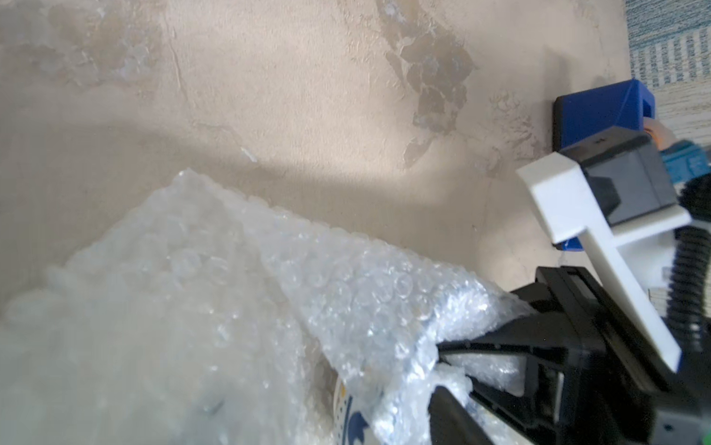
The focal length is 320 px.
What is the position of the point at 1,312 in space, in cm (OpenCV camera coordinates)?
(-11.7, 2.8, 10.0)

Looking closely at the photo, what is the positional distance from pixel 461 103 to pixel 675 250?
0.14 m

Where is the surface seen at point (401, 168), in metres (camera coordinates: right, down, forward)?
(0.029, -0.033, 0.202)

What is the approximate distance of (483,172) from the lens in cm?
25.6

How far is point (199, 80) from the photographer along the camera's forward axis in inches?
5.11

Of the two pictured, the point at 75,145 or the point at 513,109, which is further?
the point at 513,109

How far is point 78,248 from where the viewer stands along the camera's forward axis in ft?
0.36

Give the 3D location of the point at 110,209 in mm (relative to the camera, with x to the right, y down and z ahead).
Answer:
(-94, -5, 115)

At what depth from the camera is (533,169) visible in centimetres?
15.4

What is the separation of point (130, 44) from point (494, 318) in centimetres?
19.4

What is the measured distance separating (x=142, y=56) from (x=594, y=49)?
489mm

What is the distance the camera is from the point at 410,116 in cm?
20.5

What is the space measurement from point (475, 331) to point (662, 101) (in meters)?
0.64

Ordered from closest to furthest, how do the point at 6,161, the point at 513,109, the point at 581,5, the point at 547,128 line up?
the point at 6,161, the point at 513,109, the point at 547,128, the point at 581,5

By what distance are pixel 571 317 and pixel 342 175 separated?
0.13 meters

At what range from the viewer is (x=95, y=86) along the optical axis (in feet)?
0.36

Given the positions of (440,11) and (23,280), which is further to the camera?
(440,11)

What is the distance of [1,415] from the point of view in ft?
0.33

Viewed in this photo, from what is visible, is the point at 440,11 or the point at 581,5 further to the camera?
the point at 581,5

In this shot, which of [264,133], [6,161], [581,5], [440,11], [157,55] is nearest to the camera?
[6,161]

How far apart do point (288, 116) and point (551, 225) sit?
131 mm

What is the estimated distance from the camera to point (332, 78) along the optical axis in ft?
0.56

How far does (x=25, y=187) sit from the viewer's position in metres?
0.10
